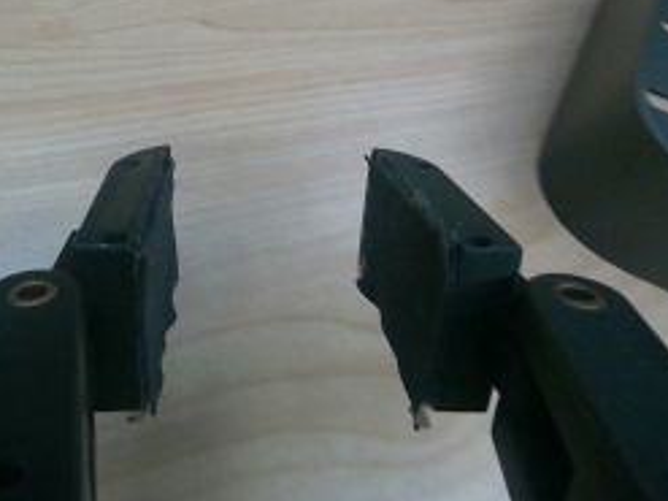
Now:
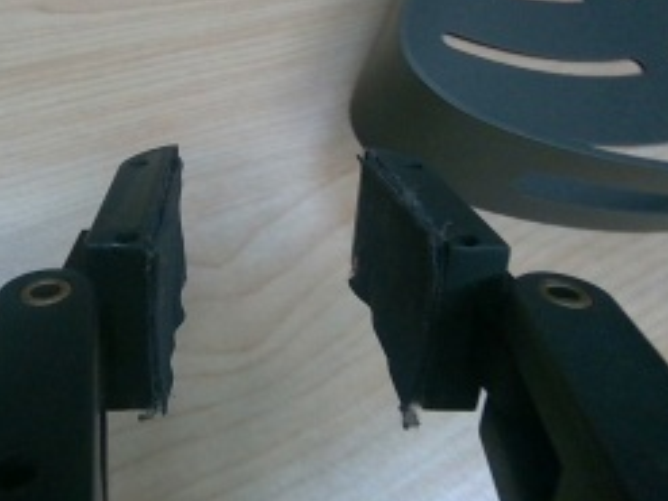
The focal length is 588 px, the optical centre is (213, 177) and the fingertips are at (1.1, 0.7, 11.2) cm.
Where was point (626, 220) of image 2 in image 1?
out of view
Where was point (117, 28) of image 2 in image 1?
[285, 51]
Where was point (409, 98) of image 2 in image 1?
[639, 168]
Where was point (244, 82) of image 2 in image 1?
[421, 124]
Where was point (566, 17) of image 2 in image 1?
out of view
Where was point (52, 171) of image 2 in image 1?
[216, 206]
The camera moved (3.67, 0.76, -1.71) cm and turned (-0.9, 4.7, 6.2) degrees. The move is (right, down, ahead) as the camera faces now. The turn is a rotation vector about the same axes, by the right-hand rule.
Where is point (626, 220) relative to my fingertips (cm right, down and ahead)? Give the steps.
In image 1: out of view, so can't triangulate
Depth ≈ 19.4 cm
Right of the camera ≈ 13.8 cm
Down from the camera ≈ 1.4 cm
Offset = (right, down, depth) − fingertips = (13.8, 1.4, 19.4) − (1.1, 0.7, 11.2) = (12.7, 0.7, 8.2) cm
Between the fingers? no
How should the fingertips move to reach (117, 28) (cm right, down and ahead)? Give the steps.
In image 1: (285, 51)
Lens distortion: small
With the camera's turn undone = (285, 51) rotated by (0.9, -4.7, -6.2) degrees = (222, 38)
Parallax in x = 222 − 117 = 105 px
Pixels from centre = 222 − 213 = 9 px
Depth = (focal length × move right − pixels from centre × move ahead) ÷ parallax = (588 × 3.67 − 9 × (-1.71)) ÷ 105 = (2157.96 − (-15.39)) ÷ 105 = 2173.35 ÷ 105 = 20.7 cm
Right of the camera = (x − centre x) × depth ÷ focal length = (117 − 213) × 20.7 ÷ 588 = -3.4 cm
Down from the camera = (y − centre y) × depth ÷ focal length = (28 − 177) × 20.7 ÷ 588 = -5.2 cm
Offset = (right, down, depth) − fingertips = (-3.4, -5.2, 20.7) − (1.1, 0.7, 11.2) = (-4.5, -5.9, 9.5) cm
Between the fingers? no
